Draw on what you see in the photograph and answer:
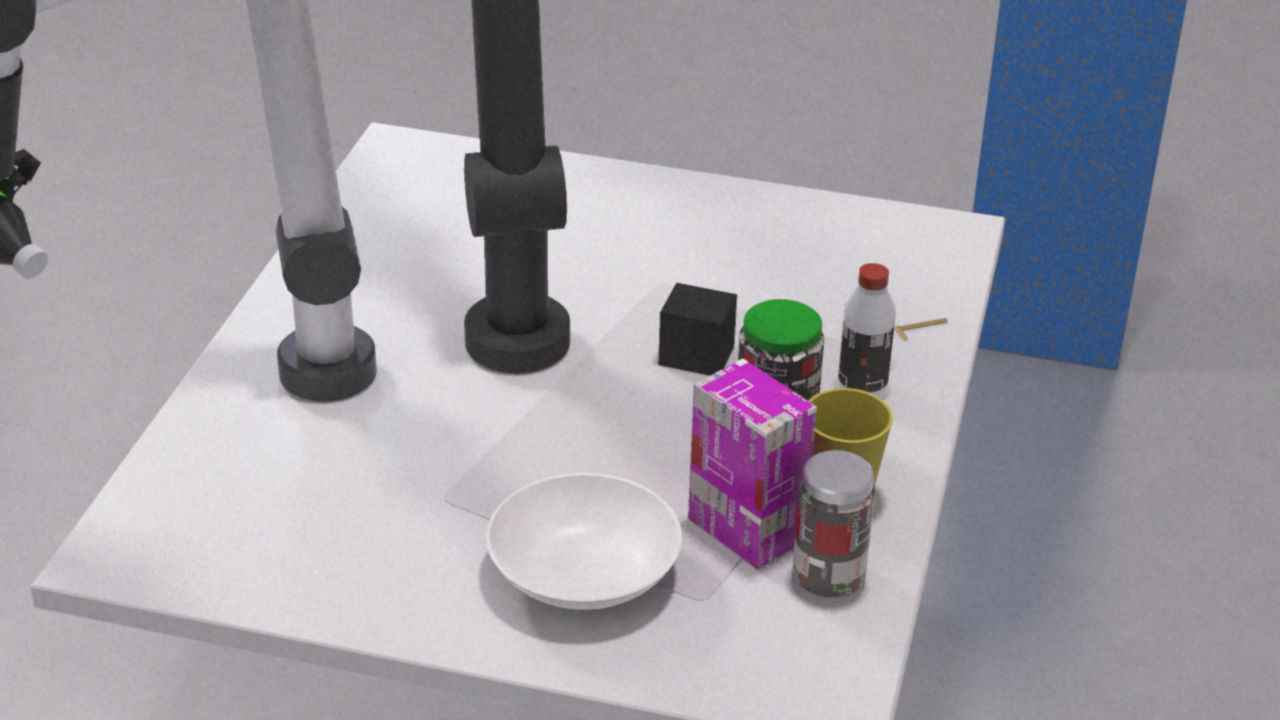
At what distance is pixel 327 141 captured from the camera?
200.9 centimetres

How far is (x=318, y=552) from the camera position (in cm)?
196.1

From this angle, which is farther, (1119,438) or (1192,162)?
(1192,162)

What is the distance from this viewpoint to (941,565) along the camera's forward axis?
3.106m

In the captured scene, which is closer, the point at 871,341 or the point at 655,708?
the point at 655,708

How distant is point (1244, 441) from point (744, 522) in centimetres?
166.2

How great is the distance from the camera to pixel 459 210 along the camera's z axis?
2446 mm

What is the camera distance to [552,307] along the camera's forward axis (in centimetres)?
222.9

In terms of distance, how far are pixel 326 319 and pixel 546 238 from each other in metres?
0.235

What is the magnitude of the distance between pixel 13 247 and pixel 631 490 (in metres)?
0.611

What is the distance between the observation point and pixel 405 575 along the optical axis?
1.938m

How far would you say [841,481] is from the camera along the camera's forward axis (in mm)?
1862

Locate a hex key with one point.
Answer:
(918, 325)

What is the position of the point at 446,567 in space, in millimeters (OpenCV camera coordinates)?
(-177, 190, 1947)

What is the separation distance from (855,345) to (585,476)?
322 millimetres

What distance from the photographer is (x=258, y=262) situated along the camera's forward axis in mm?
3718

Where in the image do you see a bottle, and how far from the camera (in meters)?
(868,333), 2.107 meters

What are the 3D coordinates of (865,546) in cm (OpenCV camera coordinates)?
(20.2, 16.7, 190.0)

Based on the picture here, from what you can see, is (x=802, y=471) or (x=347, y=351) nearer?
(x=802, y=471)
